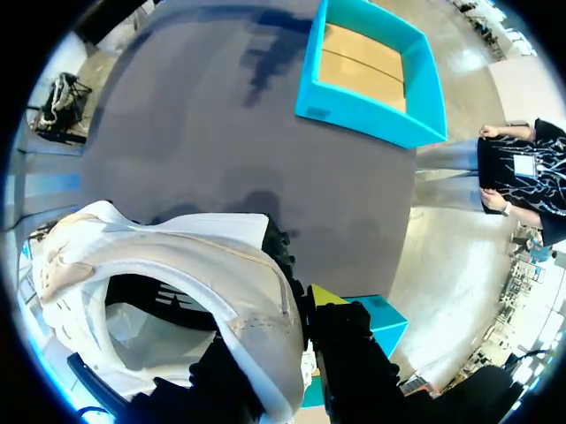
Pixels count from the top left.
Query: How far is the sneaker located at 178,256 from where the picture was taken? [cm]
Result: 7.0
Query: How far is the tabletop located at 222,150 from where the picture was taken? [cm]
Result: 33.7
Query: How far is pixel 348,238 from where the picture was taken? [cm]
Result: 41.1
